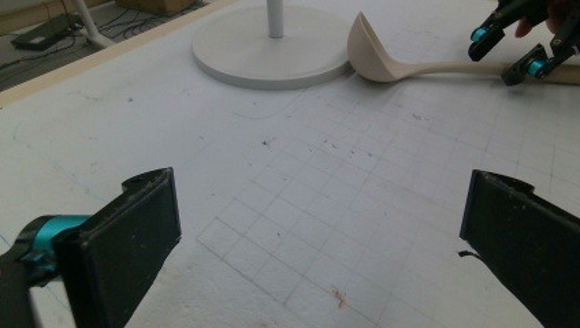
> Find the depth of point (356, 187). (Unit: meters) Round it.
0.22 m.
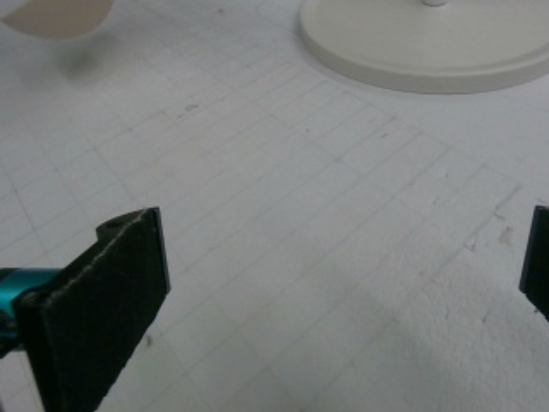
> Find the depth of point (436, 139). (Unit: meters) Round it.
0.20 m.
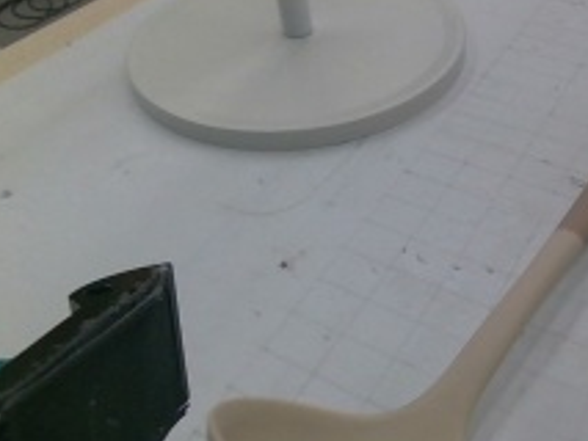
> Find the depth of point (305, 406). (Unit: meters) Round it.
0.20 m.
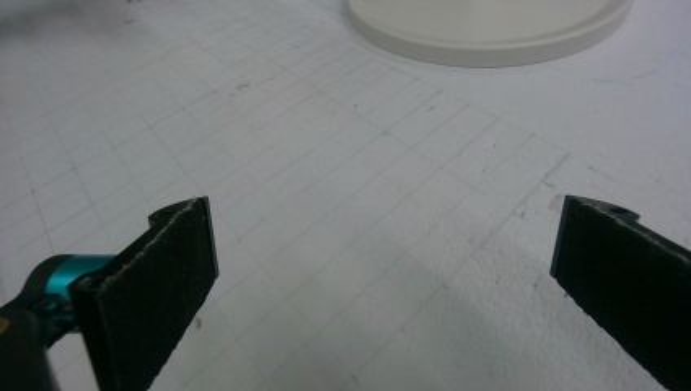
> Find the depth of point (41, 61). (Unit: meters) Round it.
0.31 m.
